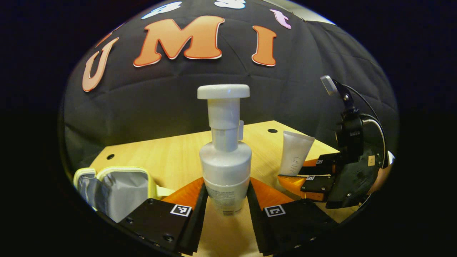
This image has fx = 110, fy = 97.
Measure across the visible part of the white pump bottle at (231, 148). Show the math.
Actual size ≈ 4.6 cm
Edge pixels: (199, 150), (250, 148)
Size in pixels = √((250 − 199)² + (150 − 148)²) = 51 px
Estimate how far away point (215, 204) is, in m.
0.112
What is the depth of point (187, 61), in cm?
38.2
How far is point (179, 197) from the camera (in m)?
0.083
